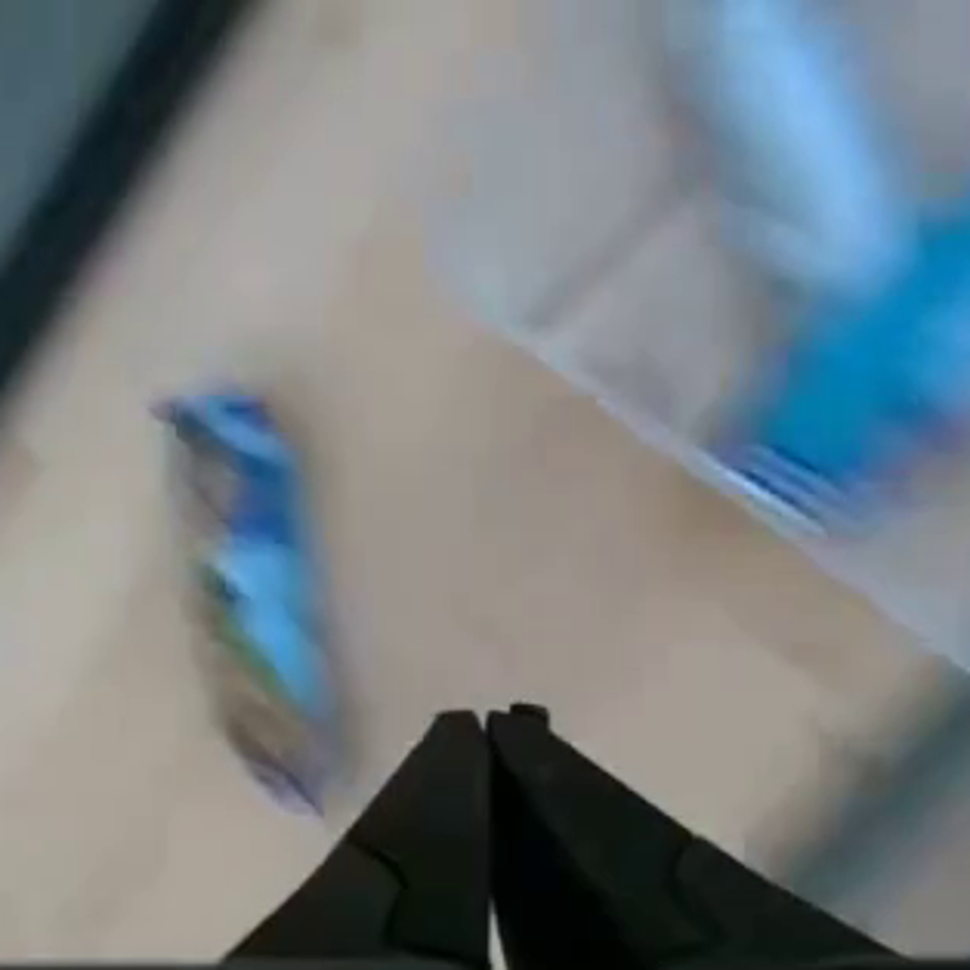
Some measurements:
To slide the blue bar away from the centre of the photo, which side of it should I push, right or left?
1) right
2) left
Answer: 1)
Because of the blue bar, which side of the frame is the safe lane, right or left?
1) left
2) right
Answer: 2)
